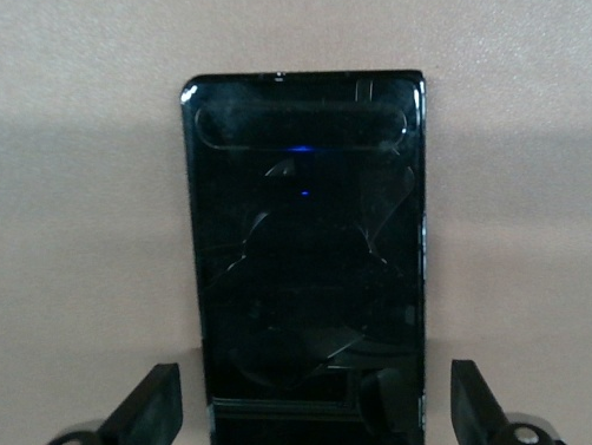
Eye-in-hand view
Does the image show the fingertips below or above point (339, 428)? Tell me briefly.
In the image, the fingertips are above point (339, 428).

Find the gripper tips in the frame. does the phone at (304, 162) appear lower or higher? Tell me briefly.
In the frame, the phone at (304, 162) appears higher than the gripper tips.

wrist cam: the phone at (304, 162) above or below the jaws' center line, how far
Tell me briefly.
75 mm up in the wrist view.

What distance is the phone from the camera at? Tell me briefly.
Somewhere near 136 mm.

